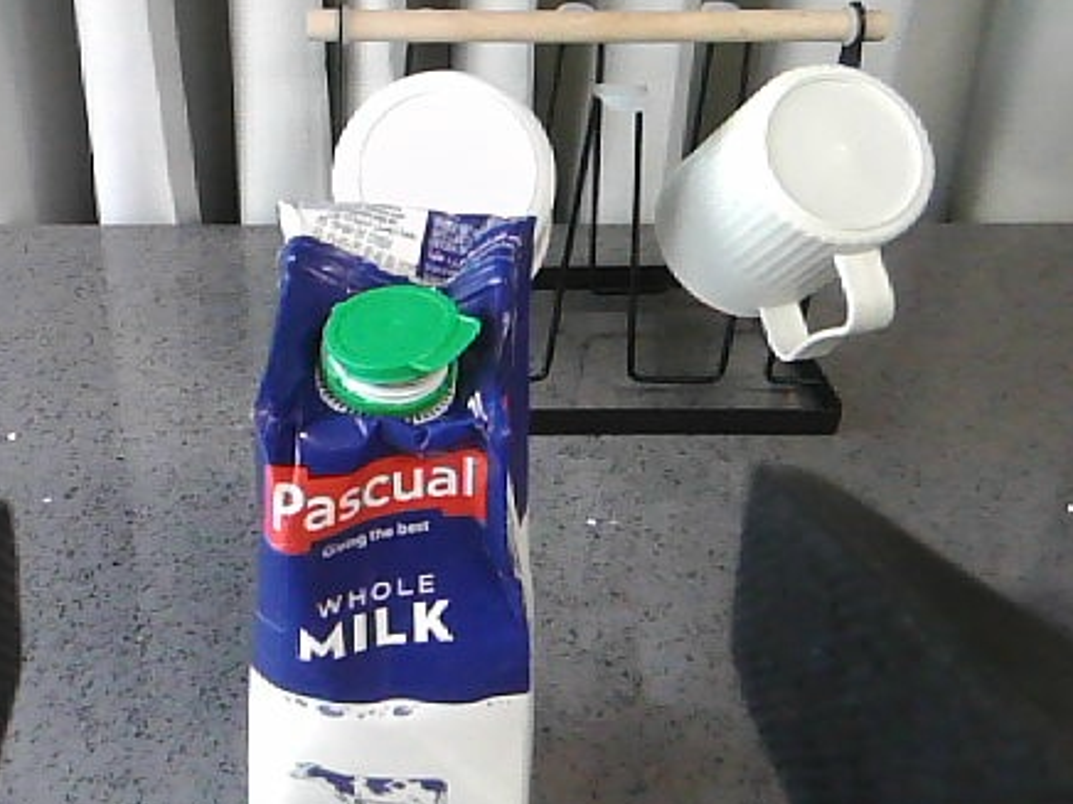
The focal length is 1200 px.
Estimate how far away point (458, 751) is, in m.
0.290
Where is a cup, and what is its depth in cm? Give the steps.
Position in the image: (783, 207)
Edge pixels: (717, 306), (916, 119)
Apparent size = √((916 − 717)² + (306 − 119)²) = 273 px
Real size ≈ 11.1 cm
Depth = focal length × real size / apparent size = 1200 × 11.1 / 273 = 48.8 cm
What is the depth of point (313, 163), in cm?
67.7
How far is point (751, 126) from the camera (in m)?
0.461
